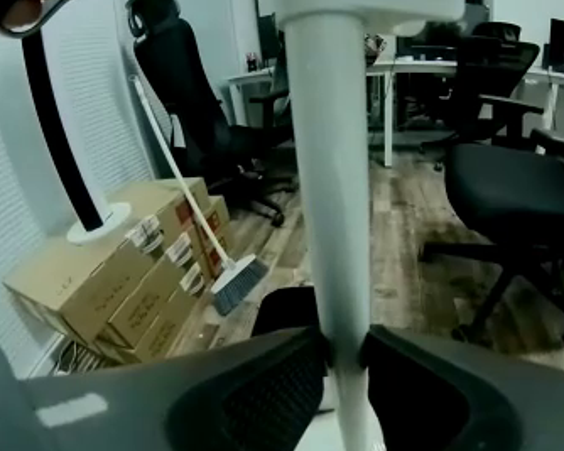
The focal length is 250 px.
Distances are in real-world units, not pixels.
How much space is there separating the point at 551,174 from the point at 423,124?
2.133 metres

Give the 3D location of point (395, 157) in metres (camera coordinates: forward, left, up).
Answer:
(1.883, -0.909, 0.547)

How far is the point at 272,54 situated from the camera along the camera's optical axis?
2.011m

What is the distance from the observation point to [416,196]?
1343 mm

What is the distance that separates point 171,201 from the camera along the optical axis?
898mm

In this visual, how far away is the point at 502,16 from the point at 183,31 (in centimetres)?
240.0

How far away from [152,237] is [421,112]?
2562 millimetres

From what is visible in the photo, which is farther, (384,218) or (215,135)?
(384,218)

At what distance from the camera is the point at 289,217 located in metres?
1.424

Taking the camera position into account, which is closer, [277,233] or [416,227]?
[416,227]

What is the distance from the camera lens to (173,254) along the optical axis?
2.935ft

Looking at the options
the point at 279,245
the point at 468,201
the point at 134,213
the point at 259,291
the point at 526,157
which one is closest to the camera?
the point at 468,201

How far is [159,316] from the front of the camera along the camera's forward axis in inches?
32.24

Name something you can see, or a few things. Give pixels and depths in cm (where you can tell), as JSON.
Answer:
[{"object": "handle", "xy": [328, 176]}, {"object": "dark can", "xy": [279, 311], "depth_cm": 63.3}]

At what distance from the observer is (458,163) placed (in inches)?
24.90

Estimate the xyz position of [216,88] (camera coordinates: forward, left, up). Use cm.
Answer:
(179.2, 51.9, 100.1)

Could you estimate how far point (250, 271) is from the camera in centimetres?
103.0

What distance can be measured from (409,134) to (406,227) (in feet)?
5.279
